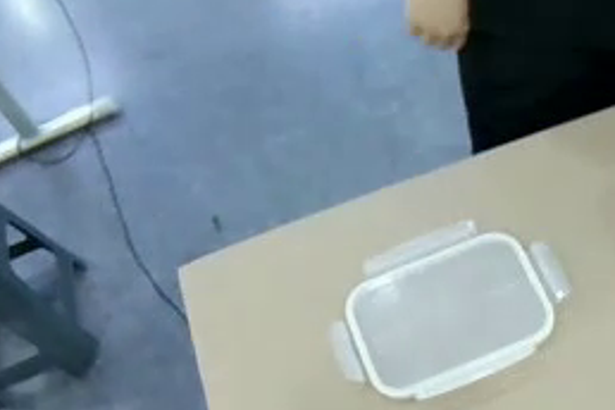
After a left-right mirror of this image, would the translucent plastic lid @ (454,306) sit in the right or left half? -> Left
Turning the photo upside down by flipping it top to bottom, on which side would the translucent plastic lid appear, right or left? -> Right
